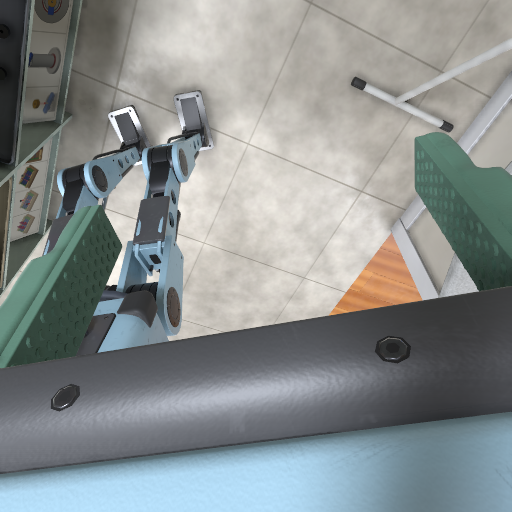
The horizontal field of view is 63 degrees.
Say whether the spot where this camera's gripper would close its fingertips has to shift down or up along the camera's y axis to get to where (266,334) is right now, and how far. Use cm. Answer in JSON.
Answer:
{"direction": "down", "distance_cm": 3.4}

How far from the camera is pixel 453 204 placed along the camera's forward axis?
113mm

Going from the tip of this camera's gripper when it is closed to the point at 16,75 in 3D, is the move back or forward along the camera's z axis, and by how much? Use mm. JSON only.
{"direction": "forward", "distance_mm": 777}

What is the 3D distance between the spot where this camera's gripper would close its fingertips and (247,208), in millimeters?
1468

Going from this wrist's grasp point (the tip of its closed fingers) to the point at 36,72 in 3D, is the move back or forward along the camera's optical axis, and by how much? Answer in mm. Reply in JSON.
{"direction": "forward", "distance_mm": 996}

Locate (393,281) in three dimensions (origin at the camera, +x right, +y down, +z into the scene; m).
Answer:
(0.600, 0.111, 1.830)

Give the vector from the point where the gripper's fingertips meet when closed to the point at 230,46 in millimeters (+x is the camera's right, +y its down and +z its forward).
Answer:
(-77, -613, 1119)

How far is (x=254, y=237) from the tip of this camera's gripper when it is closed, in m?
1.54

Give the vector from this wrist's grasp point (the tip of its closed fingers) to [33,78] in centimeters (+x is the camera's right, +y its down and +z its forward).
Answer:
(-61.1, -46.6, 99.9)

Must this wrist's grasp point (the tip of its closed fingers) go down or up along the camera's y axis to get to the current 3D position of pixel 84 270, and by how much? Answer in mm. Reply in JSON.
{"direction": "down", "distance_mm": 26}

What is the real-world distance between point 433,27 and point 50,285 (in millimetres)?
1435

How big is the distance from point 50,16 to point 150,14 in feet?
0.90

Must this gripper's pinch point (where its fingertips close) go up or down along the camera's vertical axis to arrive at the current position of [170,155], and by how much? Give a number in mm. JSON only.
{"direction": "up", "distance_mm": 211}

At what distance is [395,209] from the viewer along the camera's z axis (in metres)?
1.61

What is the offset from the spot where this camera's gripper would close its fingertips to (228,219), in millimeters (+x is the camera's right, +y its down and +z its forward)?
(-108, -121, 1489)

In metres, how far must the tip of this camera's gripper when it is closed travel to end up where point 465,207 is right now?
0.07

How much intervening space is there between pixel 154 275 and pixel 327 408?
181.6 cm

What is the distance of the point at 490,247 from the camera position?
93 mm

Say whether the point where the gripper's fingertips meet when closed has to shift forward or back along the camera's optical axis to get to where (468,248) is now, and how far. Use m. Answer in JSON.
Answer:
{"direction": "back", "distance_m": 0.044}

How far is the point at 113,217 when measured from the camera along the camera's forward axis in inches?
64.43
